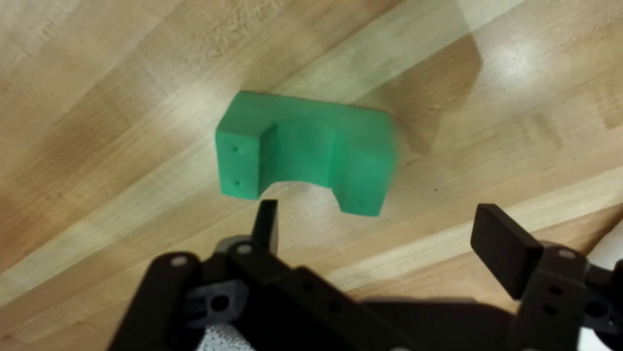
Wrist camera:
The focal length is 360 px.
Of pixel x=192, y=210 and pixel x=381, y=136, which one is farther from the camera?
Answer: pixel x=192, y=210
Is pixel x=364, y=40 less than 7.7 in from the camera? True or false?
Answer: True
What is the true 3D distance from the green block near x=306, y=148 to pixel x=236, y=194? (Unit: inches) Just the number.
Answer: 1.5
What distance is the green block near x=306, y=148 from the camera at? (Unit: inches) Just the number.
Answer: 6.5
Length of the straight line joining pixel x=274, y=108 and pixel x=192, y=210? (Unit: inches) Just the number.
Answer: 4.2
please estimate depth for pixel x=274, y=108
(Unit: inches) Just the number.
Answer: 6.4
